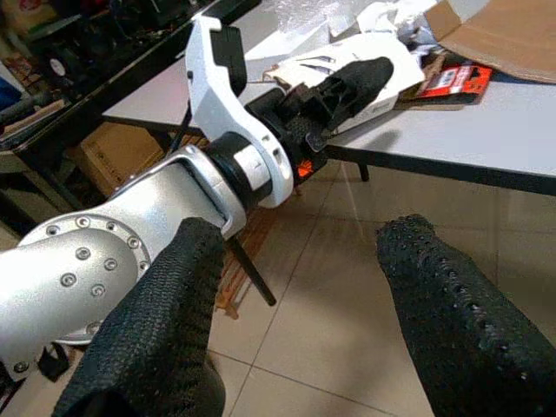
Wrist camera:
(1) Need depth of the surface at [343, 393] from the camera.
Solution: 813 mm
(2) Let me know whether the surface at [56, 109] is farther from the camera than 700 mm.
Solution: yes
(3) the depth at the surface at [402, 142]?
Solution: 252 mm
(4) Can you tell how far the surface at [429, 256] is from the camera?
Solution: 78 mm
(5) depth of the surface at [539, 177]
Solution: 191 mm
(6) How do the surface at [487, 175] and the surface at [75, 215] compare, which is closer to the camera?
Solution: the surface at [75, 215]
